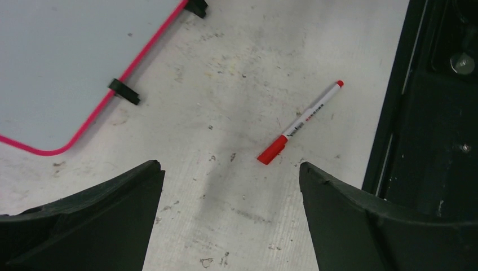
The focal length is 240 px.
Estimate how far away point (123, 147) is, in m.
0.292
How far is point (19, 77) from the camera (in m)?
0.222
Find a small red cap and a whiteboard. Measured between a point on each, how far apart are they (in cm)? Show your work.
Small red cap: at (273, 151), depth ≈ 28.5 cm
Whiteboard: at (74, 42), depth ≈ 23.9 cm
Offset across the image ≈ 23.1 cm
Depth offset = 28.5 - 23.9 = 4.6 cm
Distance = √(offset across the image² + depth offset²) = √(23.1² + 4.6²) = 23.6 cm
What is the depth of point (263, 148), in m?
0.293
